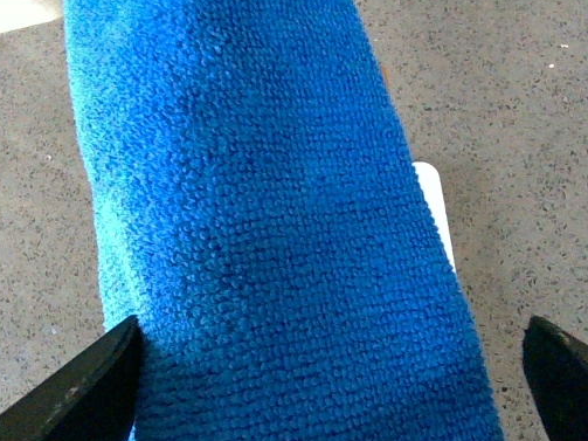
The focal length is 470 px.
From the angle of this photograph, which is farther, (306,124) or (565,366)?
(306,124)

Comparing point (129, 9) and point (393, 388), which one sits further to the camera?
point (129, 9)

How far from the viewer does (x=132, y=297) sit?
9.3 cm

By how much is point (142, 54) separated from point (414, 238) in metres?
0.074

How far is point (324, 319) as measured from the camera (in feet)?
0.295

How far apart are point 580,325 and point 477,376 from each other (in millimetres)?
166

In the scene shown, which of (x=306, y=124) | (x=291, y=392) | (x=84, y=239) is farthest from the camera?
(x=84, y=239)

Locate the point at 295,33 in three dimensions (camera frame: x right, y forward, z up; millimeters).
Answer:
(0, 114, 45)

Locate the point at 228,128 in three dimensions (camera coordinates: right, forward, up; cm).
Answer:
(-1.4, 9.9, 1.9)

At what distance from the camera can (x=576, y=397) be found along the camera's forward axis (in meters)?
0.083

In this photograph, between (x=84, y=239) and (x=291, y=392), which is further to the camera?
(x=84, y=239)

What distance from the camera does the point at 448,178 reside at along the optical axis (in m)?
0.264

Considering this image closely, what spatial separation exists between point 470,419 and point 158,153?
8.3 cm

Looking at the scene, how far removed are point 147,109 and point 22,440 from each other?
67 millimetres

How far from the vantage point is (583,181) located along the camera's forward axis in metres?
0.246

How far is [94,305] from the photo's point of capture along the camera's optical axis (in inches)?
11.46

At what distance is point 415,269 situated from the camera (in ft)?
0.328

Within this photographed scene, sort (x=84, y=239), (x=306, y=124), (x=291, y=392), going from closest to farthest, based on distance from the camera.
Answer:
(x=291, y=392), (x=306, y=124), (x=84, y=239)

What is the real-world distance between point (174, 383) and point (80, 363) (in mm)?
17

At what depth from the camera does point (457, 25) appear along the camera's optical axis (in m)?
0.294

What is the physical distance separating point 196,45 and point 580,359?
0.100m

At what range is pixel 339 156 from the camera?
0.347 feet

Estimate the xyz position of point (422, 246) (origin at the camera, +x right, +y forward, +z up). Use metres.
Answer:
(0.028, 0.103, -0.006)
